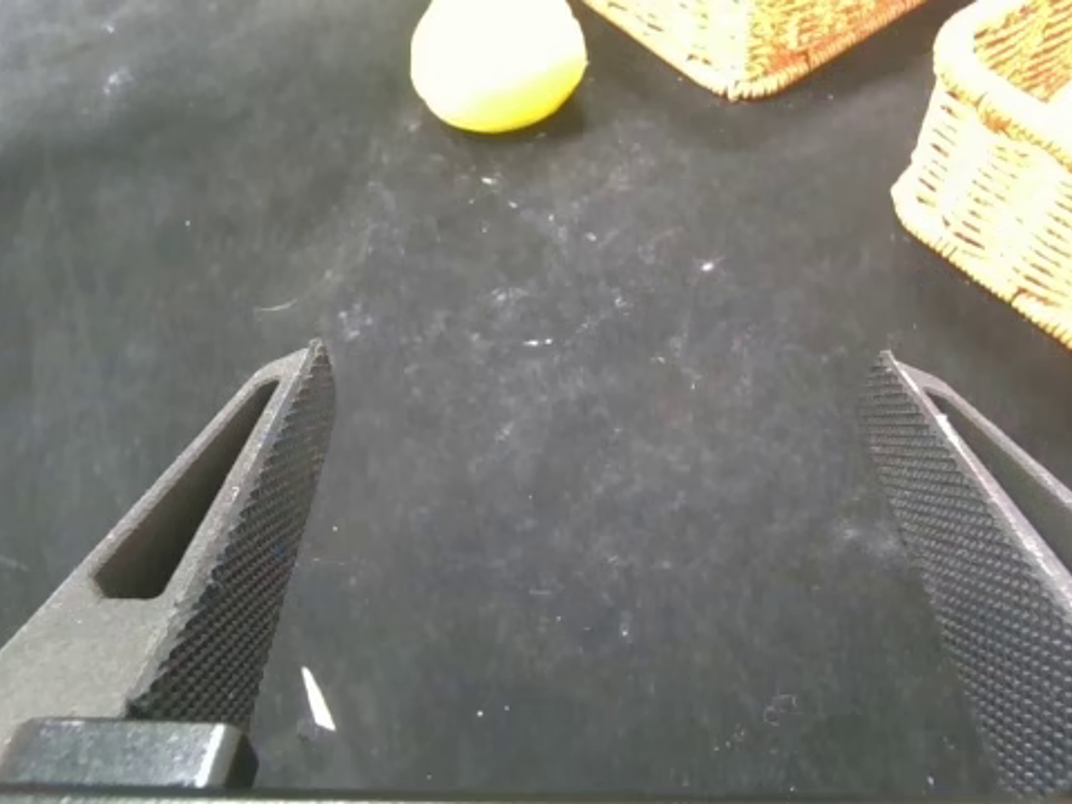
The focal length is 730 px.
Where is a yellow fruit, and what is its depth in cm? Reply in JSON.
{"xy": [499, 48], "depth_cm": 32.4}
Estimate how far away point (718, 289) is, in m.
0.29
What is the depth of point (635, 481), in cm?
25.1
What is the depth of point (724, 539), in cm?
23.5
